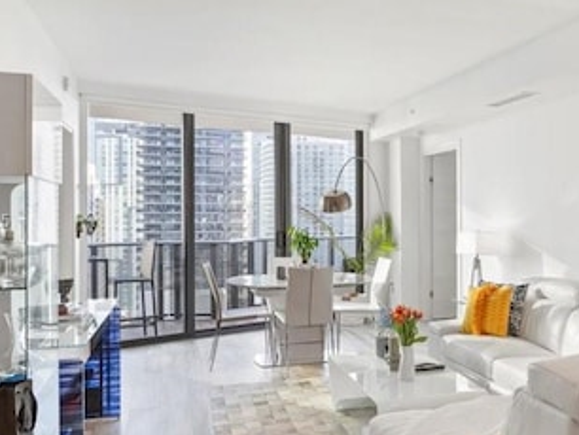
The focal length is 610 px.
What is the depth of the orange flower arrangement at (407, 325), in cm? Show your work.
Endpoints: (405, 305), (405, 347)
Real size ≈ 27.2 cm
Size in the image = 347 - 305 = 42 px
Distance = focal length · real size / size in the image = 610 · 27.2 / 42 = 395.0 cm
